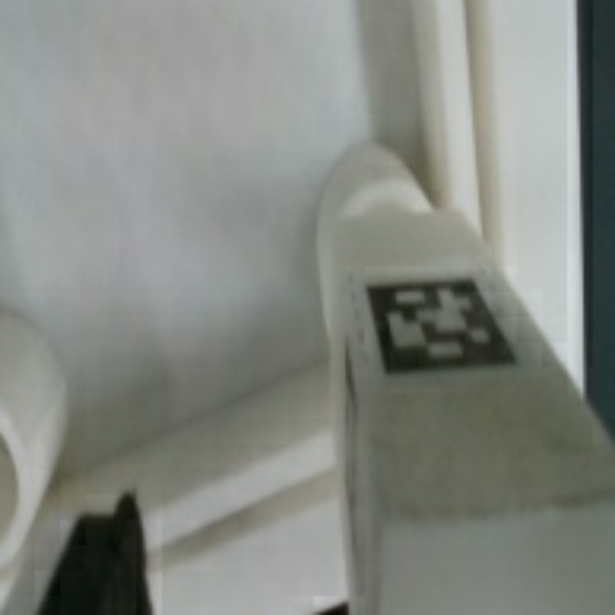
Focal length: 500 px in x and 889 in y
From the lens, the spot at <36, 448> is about 5.6 in away.
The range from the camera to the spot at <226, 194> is 6.0 in.
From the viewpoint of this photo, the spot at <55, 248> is 6.0 in away.
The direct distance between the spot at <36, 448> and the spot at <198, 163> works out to 2.5 in.
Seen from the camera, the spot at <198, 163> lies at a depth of 5.9 in.
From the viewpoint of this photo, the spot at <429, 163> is 5.8 in away.
